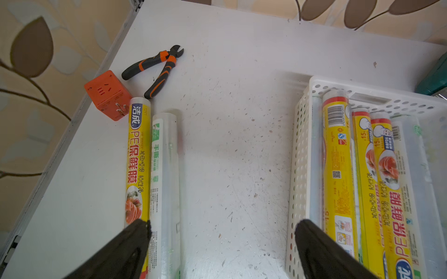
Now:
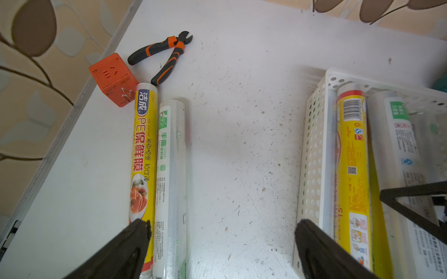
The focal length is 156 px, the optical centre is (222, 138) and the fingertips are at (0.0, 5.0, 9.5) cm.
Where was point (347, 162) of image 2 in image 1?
[332, 166]
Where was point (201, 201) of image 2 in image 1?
[194, 210]
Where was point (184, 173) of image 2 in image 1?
[177, 183]
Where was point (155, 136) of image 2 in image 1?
[148, 148]
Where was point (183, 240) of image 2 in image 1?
[177, 249]
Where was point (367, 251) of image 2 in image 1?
[352, 253]
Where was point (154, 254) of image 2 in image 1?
[149, 263]
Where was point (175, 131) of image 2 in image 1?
[167, 142]
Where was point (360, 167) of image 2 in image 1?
[344, 171]
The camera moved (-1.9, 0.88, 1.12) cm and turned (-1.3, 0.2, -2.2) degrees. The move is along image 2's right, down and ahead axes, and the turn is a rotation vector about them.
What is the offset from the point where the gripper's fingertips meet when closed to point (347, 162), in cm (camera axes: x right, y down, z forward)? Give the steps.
In image 1: (332, 166)
Lens distortion: small
Without the rotation = (332, 166) rotated by (1.3, -0.2, 2.2) degrees = (330, 166)
Shift in x = 330 - 347 = -17 px
Pixels from centre = 330 - 222 = 108 px
Depth = (focal length · move right - pixels from centre · move ahead) / shift = (156 · (-1.9) - 108 · 1.12) / (-17) = (-296.4 - 120.96) / (-17) = -417.36 / (-17) = 24.6 cm
Right of the camera ≈ 19.7 cm
Down from the camera ≈ 3.5 cm
Offset = (right, down, depth) - fingertips = (19.7, 3.5, 24.6) - (0.0, 5.0, 9.5) = (19.7, -1.5, 15.1) cm
Would the fingertips close on that exact spot? no
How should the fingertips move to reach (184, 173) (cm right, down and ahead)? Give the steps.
In image 1: (177, 183)
Lens distortion: small
Without the rotation = (177, 183) rotated by (1.3, -0.2, 2.2) degrees = (175, 177)
Shift in x = 175 - 184 = -9 px, too small to triangulate
Estimated depth ≈ 26.9 cm
Right of the camera ≈ -6.7 cm
Down from the camera ≈ 5.6 cm
Offset = (right, down, depth) - fingertips = (-6.7, 5.6, 26.9) - (0.0, 5.0, 9.5) = (-6.7, 0.6, 17.4) cm
Would the fingertips close on that exact spot? no
